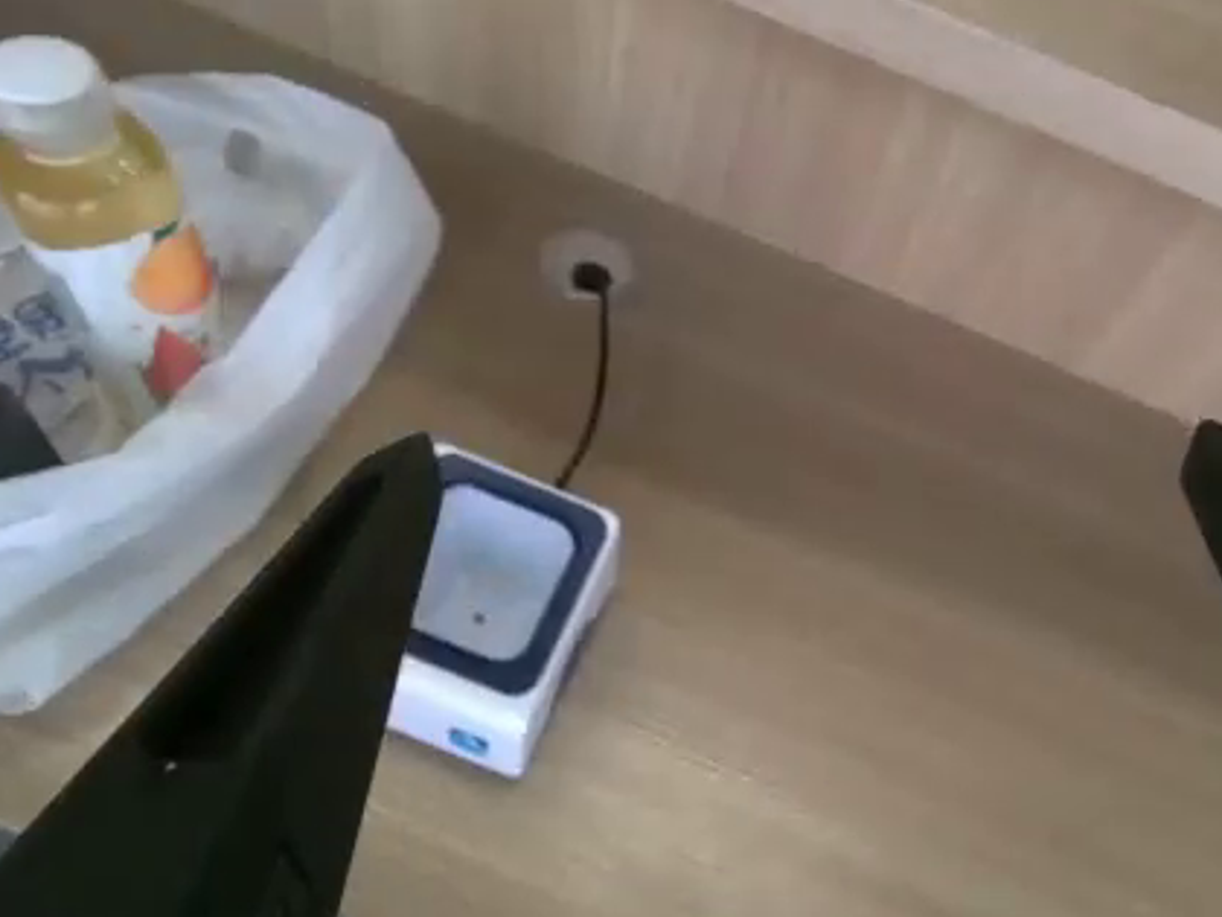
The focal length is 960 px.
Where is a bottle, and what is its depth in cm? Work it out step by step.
Position in the image: (80, 164)
Endpoints: (32, 254), (173, 172)
Apparent span = √((173 − 32)² + (254 − 172)²) = 163 px
Physical span ≈ 6.2 cm
Depth = focal length × physical span / apparent span = 960 × 6.2 / 163 = 36.5 cm
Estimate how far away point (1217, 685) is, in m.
0.54
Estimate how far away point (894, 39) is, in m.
0.33
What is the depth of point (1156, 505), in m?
0.59
